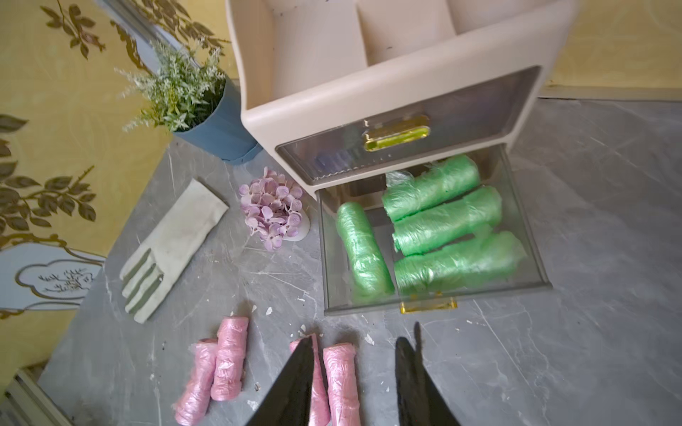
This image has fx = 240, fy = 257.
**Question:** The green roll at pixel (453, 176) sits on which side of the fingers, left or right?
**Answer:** Right

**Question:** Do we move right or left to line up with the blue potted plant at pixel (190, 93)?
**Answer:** Left

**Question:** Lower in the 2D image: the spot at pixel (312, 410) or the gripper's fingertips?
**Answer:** The spot at pixel (312, 410)

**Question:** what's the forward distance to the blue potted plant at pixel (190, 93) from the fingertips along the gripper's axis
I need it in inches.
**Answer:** ~12.9 in

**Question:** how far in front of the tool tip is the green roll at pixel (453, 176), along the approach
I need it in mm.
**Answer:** ~173 mm

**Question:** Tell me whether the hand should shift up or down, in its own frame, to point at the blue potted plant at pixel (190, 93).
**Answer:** Up

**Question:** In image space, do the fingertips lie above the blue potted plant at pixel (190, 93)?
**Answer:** No

